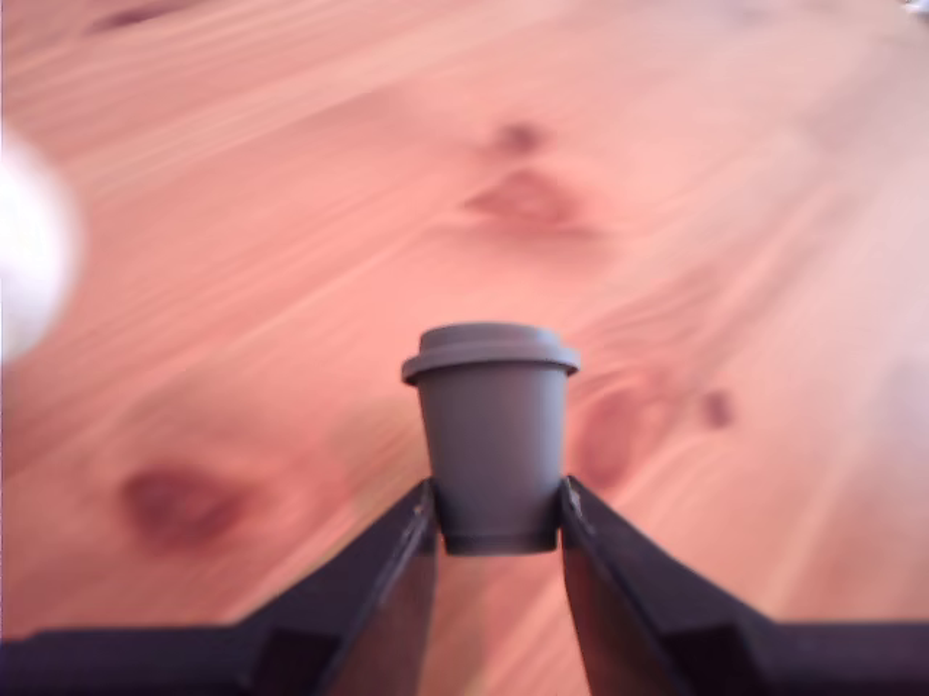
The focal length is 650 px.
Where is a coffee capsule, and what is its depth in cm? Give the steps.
Pixel: (492, 437)
Edge pixels: (489, 322), (489, 554)
Span in pixels = 554 - 322 = 232 px
Physical span ~ 4.1 cm
Depth = focal length * physical span / span in pixels = 650 * 4.1 / 232 = 11.5 cm
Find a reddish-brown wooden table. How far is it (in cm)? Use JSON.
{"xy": [292, 174], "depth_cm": 17.6}
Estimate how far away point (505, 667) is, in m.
0.143
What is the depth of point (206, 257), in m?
0.157
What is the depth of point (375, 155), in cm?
18.9
